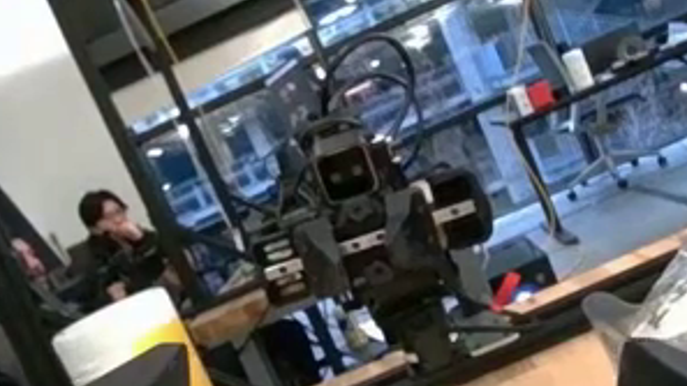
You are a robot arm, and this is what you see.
The scene depth at the spot at column 510, row 169 is 4.75 m.
In camera coordinates, the spot at column 581, row 17 has a depth of 4.63 m.
The real-world distance between the spot at column 528, row 5 and the spot at column 181, row 183 is approximately 2.32 m.
From the spot at column 581, row 17 to the spot at column 40, row 301 it is 4.42 m.
Weighing the spot at column 528, row 5 against the spot at column 40, row 301 for camera distance, the nearer is the spot at column 40, row 301.
The straight-line distance between the spot at column 510, row 169 and the spot at column 40, row 72 is 2.78 m.
The camera is separated from the spot at column 181, row 183 by 4.22 m.
The z-distance from the camera to the spot at column 632, row 287 is 0.75 m.
